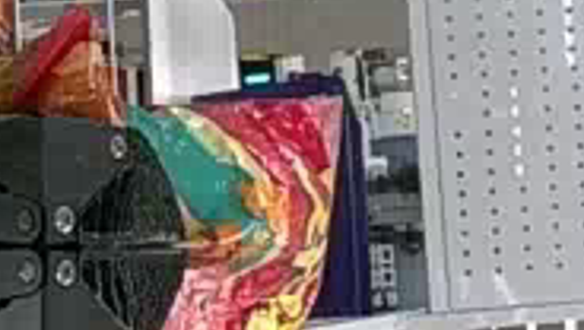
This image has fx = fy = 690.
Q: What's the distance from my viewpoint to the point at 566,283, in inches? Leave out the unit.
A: 20.7
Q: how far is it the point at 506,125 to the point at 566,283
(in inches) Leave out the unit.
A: 5.5
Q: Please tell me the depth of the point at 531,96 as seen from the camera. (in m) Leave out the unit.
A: 0.550
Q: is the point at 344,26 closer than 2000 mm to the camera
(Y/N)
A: N
